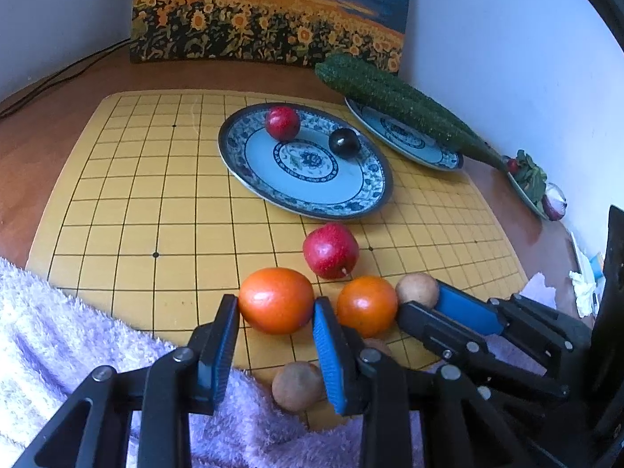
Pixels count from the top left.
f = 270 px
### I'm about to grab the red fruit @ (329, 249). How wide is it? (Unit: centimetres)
Approximately 3.0 cm.

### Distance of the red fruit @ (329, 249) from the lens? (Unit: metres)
It's roughly 0.142 m from the lens.

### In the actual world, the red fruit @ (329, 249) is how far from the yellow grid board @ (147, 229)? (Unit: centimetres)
Around 10.9 cm, point to point.

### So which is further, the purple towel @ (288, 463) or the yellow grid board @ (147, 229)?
The yellow grid board is farther.

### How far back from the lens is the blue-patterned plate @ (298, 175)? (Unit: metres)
The depth is 0.206 m.

